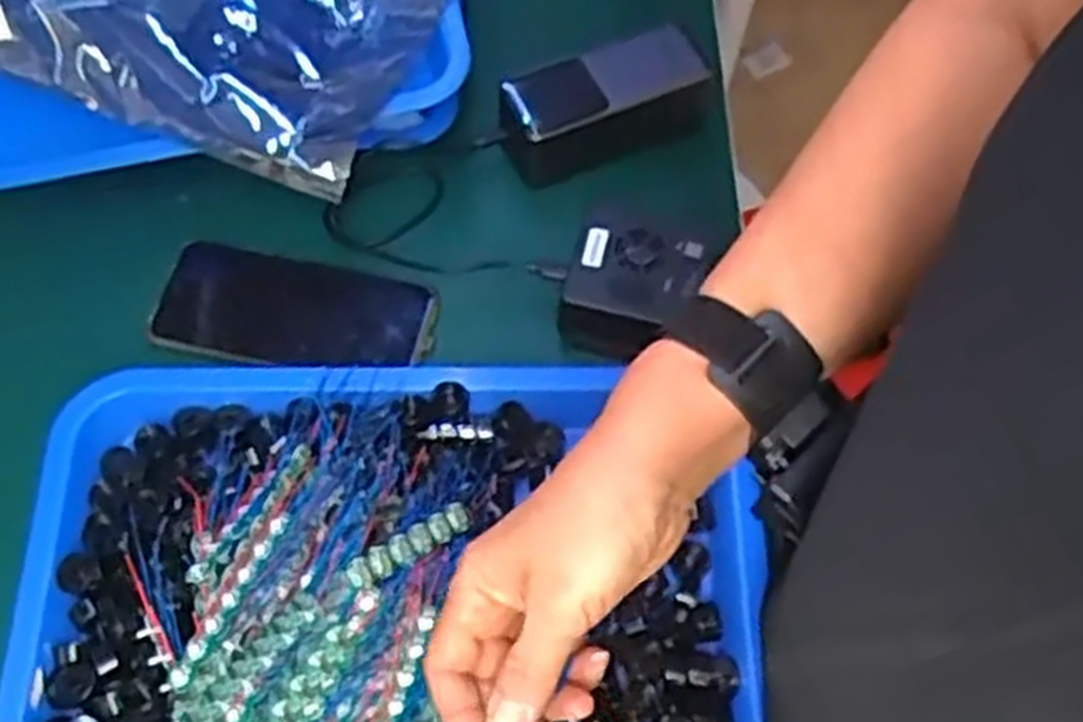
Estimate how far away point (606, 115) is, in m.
0.641
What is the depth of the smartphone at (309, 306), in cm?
63.4
